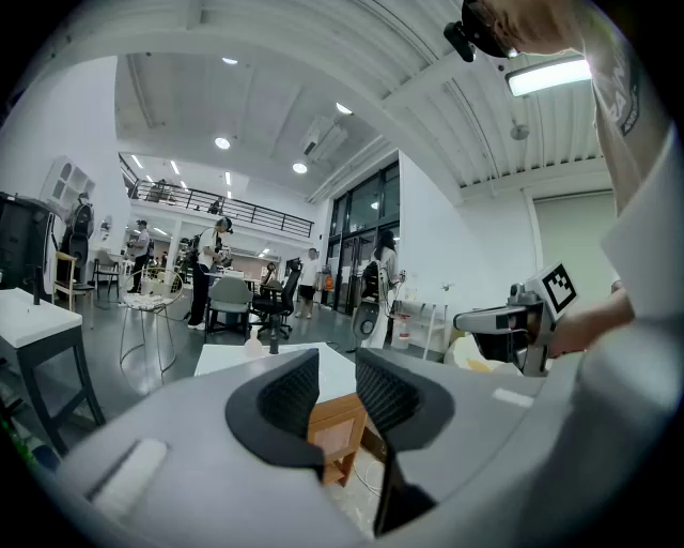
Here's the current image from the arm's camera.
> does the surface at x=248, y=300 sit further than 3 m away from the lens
Nope.
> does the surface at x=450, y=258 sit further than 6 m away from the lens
Nope.
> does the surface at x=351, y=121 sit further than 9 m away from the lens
Nope.
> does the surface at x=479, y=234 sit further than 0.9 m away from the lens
Yep.
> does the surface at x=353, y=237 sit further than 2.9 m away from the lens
Yep.
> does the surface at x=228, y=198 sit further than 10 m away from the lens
Nope.
